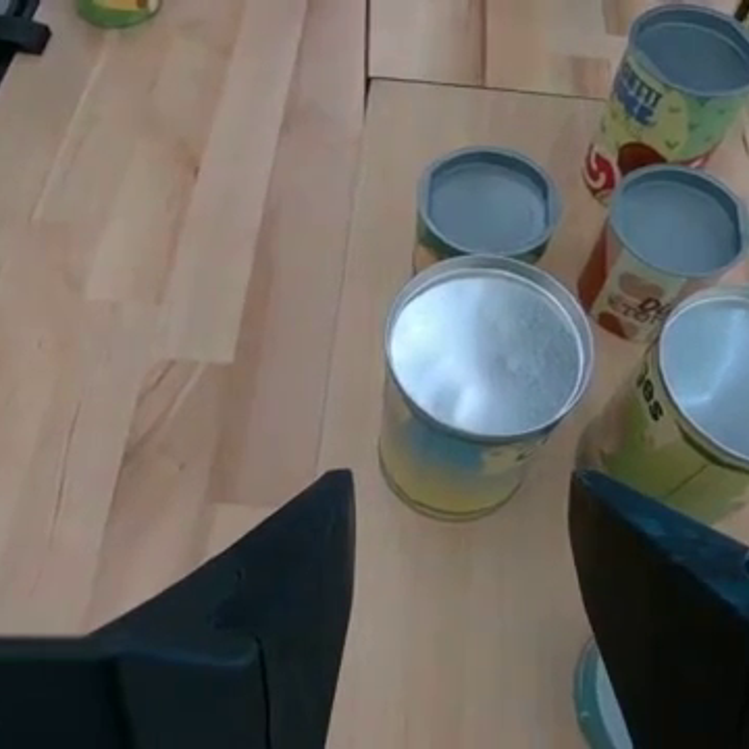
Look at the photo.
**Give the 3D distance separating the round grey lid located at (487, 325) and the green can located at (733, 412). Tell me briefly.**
Roughly 8.3 cm.

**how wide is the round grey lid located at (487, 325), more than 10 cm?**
no

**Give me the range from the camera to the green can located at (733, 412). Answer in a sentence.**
The camera is 21.6 cm from the green can located at (733, 412).

